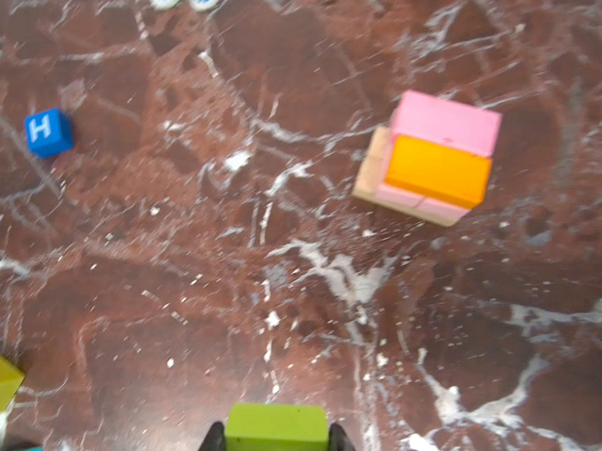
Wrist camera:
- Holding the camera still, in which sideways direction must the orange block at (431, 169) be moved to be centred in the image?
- left
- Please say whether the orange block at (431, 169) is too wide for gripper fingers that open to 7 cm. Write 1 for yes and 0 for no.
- 0
